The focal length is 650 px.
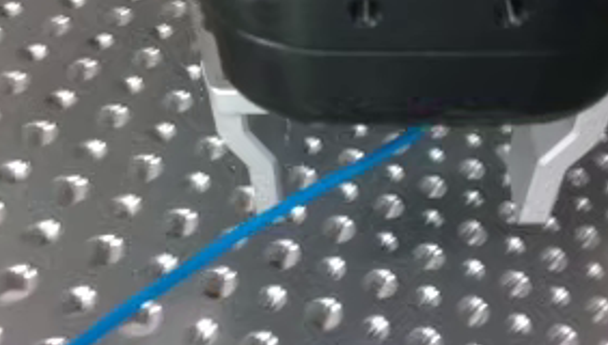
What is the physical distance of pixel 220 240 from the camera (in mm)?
168

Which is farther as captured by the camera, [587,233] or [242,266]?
[587,233]

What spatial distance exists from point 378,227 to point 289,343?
0.156 ft

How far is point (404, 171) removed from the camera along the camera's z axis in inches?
8.26

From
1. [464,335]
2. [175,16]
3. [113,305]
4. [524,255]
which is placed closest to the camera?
[113,305]

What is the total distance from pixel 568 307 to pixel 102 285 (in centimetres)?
13.2

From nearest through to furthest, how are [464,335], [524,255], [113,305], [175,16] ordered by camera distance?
[113,305], [464,335], [524,255], [175,16]

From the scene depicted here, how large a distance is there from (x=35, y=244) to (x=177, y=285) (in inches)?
1.33

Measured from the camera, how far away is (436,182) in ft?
0.694

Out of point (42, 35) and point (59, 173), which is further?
point (42, 35)

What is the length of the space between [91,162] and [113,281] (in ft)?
0.118

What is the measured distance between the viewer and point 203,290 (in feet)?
0.535

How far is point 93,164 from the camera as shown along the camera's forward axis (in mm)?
177

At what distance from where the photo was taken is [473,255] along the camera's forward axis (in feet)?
0.640

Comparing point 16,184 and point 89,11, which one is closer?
point 16,184

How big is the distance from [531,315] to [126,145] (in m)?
0.125

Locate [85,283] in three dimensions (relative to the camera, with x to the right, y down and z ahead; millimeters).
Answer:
(-50, 26, 156)

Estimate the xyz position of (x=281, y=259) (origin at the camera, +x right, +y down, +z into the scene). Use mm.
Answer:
(-6, 23, 175)

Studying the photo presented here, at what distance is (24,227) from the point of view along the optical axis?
0.160m

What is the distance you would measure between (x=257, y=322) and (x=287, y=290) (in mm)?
12

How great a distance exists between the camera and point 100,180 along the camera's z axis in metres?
0.175

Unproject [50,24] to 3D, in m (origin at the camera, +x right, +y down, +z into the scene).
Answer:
(-0.076, -0.045, 0.205)

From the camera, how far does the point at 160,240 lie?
169 mm
